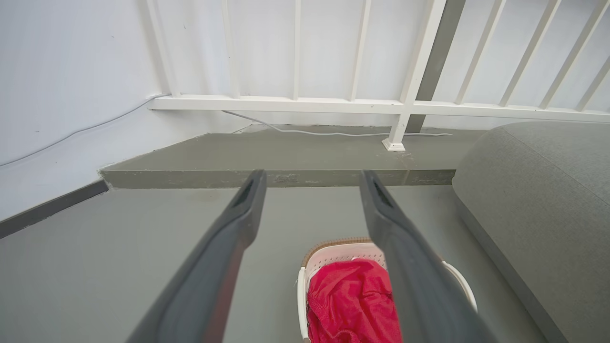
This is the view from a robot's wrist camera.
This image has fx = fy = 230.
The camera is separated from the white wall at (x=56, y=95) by 55.6 cm.
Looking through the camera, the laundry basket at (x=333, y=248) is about 47.7 cm away.
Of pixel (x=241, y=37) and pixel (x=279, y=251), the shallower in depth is pixel (x=279, y=251).
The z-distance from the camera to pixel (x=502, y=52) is 90.2 cm.
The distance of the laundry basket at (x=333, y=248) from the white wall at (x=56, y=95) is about 77.4 cm.
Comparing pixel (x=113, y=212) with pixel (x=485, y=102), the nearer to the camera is pixel (x=113, y=212).
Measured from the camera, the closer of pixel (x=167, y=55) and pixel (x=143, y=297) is pixel (x=143, y=297).
